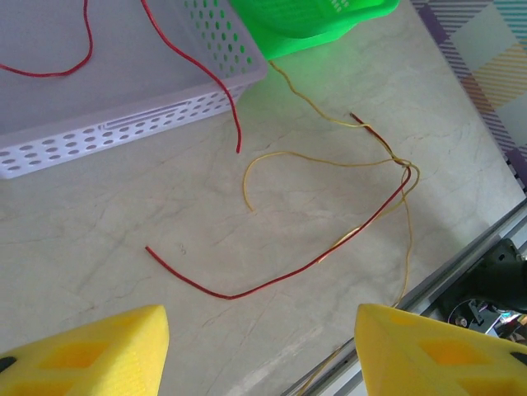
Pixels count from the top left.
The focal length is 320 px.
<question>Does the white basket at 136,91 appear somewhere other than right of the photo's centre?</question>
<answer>yes</answer>
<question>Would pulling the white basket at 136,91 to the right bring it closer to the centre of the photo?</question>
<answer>yes</answer>
